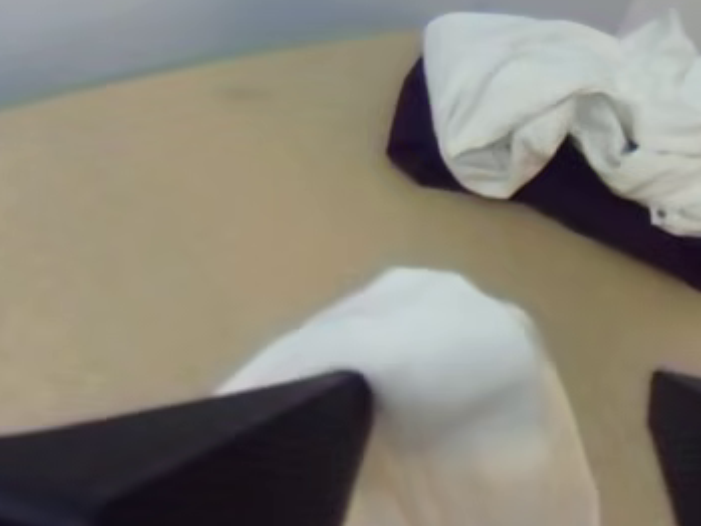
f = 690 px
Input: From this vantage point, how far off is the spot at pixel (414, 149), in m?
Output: 0.431
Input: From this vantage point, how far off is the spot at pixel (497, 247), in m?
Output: 0.418
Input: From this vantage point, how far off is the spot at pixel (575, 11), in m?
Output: 0.771
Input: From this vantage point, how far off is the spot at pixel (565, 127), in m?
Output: 0.387
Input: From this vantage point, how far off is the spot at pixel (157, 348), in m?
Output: 0.336
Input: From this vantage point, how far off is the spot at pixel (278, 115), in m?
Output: 0.458
